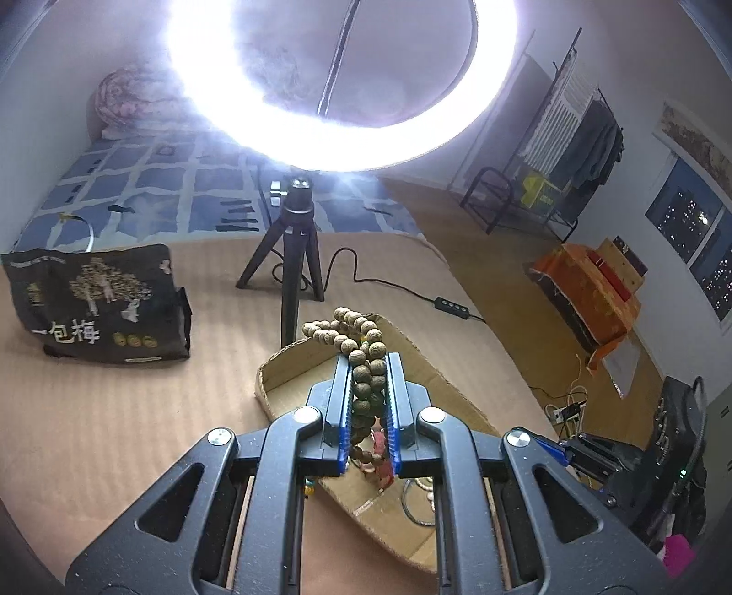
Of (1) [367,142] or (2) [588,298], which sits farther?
(2) [588,298]

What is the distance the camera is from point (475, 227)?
1.750m

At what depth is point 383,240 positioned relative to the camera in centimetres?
57.9

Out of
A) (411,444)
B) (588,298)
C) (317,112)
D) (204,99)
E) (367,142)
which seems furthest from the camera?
(588,298)

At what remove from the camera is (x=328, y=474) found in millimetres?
66

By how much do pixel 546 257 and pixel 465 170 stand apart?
0.973 meters

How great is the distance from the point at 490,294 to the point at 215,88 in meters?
1.323

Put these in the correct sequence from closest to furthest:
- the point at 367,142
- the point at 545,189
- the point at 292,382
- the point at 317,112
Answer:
1. the point at 317,112
2. the point at 367,142
3. the point at 292,382
4. the point at 545,189

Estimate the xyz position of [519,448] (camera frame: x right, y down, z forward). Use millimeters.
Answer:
(43, 44, 61)

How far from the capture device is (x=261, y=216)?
51.4cm

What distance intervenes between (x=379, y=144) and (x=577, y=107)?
7.140 feet

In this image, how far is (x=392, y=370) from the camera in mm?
106

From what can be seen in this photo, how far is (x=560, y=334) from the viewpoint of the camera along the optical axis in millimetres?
1250

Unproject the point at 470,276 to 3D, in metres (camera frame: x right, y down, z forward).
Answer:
(0.500, -0.062, 1.298)

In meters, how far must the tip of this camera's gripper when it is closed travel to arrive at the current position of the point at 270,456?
0.075

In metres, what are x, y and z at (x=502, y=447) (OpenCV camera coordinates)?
(0.039, 0.046, 0.065)

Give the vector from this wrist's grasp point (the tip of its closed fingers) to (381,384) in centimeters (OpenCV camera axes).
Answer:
(0.6, 0.4, -2.1)

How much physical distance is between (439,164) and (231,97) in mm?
2005

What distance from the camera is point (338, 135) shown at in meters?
0.195

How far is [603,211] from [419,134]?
297.1 cm

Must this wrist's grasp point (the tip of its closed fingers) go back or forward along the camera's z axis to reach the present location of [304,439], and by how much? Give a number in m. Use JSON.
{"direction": "back", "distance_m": 0.059}

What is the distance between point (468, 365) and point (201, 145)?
886 millimetres

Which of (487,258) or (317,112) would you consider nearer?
(317,112)

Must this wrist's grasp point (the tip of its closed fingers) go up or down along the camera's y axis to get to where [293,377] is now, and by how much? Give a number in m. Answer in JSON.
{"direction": "down", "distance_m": 0.065}

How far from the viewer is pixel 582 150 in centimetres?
149.1

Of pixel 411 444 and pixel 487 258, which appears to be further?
pixel 487 258

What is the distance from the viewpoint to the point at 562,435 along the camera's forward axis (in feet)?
2.501
